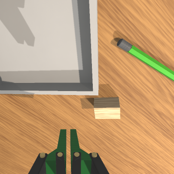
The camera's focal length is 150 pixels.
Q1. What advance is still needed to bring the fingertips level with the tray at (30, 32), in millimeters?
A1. Approximately 57 millimeters.

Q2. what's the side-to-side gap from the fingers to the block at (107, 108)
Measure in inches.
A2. 2.1 inches right.

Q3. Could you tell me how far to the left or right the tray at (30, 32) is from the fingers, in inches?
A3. 1.8 inches left.

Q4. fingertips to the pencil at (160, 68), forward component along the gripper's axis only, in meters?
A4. Approximately 0.033 meters.

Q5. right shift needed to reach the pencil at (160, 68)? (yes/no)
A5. Yes.

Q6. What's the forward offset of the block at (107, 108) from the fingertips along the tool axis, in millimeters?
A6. Approximately 46 millimeters.

